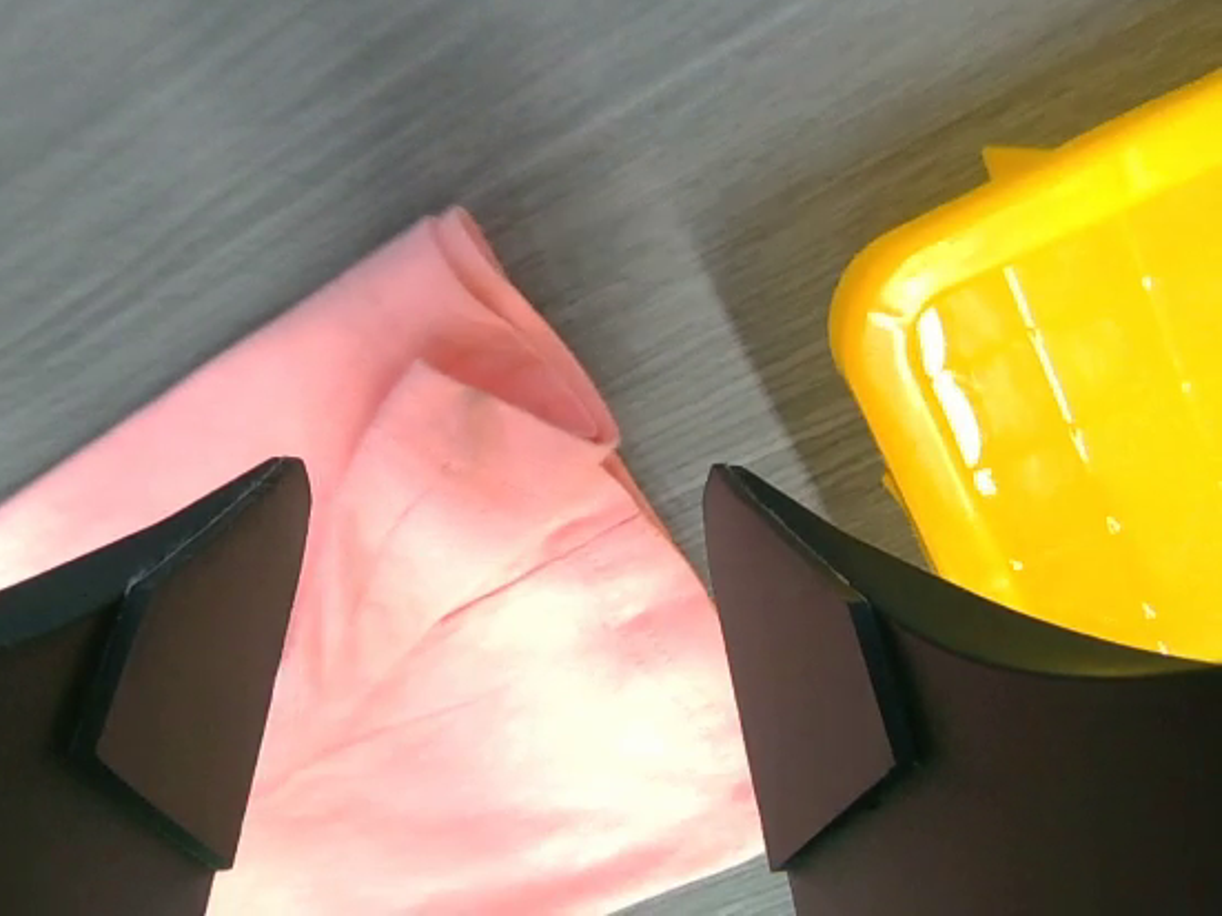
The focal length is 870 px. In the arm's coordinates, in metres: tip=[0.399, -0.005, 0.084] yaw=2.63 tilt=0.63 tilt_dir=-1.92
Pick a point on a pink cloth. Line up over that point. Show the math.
Pink cloth: at (504, 728)
Going straight down, the gripper lands at: (537, 385)
Offset right in the image: about -0.008 m
Offset up in the image: about -0.103 m
Image right, in the arm's axes = (cos(yaw), sin(yaw)) = (cos(2.63), sin(2.63)) = (-0.872, 0.490)
Image up, in the arm's axes = (-sin(yaw), cos(yaw)) = (-0.490, -0.872)
Move = offset right * image right + offset up * image up = -0.008 * (-0.872, 0.490) + (-0.103) * (-0.490, -0.872) = (0.057, 0.086) m
Target = tip + move = (0.399, -0.005) + (0.057, 0.086) = (0.456, 0.081) m
Length of the move = sqrt(0.057^2 + 0.086^2) = 0.103 m
Lined up before the move (within 0.02 m)? 0.103 >= 0.02, so no
